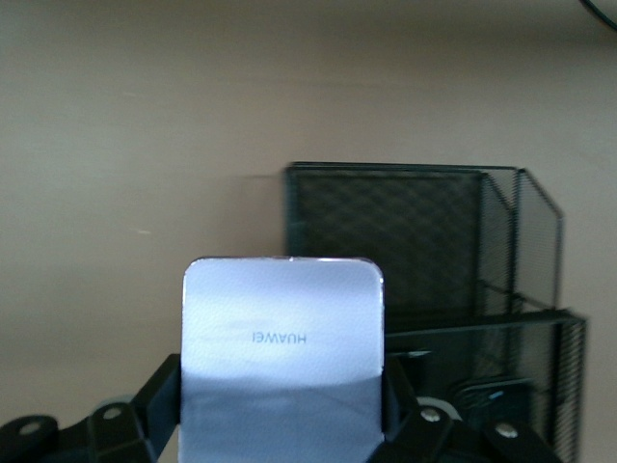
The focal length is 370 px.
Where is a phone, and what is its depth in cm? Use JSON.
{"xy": [281, 362], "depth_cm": 14.1}
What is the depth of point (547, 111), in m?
0.457
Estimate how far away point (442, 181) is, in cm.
44.0
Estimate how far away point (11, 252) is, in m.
0.366
